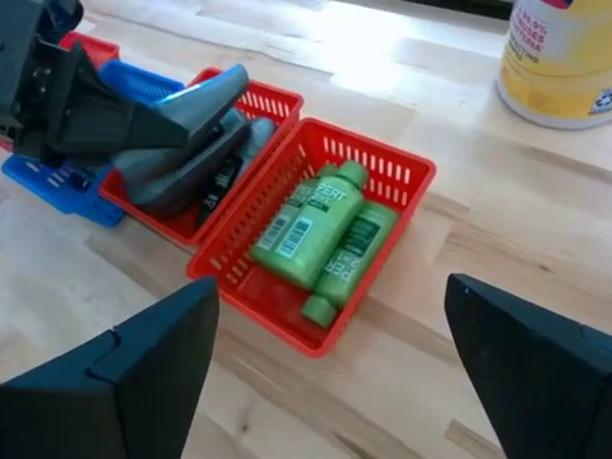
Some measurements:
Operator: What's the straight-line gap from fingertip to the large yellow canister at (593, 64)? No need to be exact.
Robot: About 283 mm
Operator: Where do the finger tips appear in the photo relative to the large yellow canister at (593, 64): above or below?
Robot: Below
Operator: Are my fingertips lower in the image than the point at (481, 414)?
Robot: No
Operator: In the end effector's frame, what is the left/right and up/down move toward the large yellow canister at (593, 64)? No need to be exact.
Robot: 186 mm right / 63 mm up
